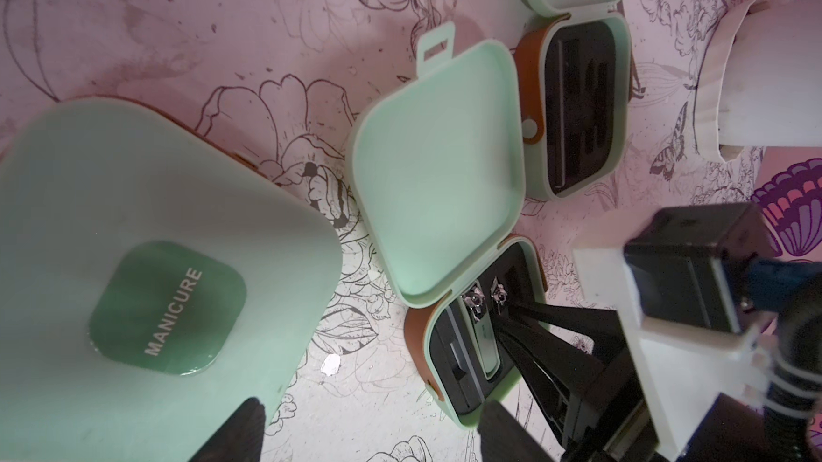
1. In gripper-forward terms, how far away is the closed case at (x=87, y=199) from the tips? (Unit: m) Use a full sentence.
In the gripper's forward direction, the gap from the tips to the closed case measures 0.02 meters.
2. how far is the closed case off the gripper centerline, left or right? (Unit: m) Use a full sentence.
Centering the tool tip on the closed case calls for a sideways translation of 0.08 meters to the left.
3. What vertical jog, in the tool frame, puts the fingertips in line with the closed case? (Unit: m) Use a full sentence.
In the tool frame, the up-or-down offset from the tool line to the closed case is 0.06 meters up.
